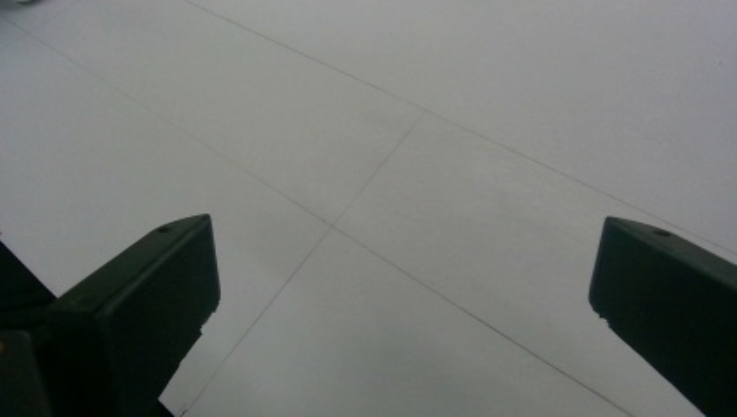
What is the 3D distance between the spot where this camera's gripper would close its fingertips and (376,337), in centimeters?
8.0

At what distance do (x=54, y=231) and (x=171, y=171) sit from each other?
2.74 inches

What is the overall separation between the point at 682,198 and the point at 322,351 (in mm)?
195

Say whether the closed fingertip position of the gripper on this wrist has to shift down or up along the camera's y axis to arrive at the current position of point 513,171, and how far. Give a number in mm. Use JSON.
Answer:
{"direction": "up", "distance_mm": 27}

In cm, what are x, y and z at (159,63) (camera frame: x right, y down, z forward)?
(-15.0, -10.4, 26.9)

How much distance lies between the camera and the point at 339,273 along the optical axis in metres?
0.187

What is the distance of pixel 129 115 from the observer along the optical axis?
24.7cm

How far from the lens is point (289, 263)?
0.630ft

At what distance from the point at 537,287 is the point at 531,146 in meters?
0.082

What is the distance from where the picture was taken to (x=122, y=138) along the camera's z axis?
0.239m

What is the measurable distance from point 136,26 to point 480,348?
0.330m

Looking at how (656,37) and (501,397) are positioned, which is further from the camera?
(656,37)

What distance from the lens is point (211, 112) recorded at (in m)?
0.244

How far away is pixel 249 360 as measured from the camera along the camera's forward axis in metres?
0.172

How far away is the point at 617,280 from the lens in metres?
0.085

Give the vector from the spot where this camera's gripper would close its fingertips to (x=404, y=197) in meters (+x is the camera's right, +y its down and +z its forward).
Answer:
(0.011, -0.012, 0.092)

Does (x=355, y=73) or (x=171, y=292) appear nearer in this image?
(x=171, y=292)

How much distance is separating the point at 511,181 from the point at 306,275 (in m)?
0.119

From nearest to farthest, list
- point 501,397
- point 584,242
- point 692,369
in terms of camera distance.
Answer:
point 692,369 → point 501,397 → point 584,242

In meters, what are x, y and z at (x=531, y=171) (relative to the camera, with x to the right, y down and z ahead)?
(0.089, -0.020, 0.206)

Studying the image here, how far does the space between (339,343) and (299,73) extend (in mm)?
176

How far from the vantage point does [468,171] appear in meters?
0.209

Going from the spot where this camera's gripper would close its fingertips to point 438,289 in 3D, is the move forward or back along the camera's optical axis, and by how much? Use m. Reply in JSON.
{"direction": "forward", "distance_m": 0.068}

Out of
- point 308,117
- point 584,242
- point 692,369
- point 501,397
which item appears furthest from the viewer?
point 308,117

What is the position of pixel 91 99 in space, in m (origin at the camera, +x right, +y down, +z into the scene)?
(-0.189, -0.074, 0.256)

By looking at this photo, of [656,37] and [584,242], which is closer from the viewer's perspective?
[584,242]

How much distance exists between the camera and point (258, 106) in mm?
243
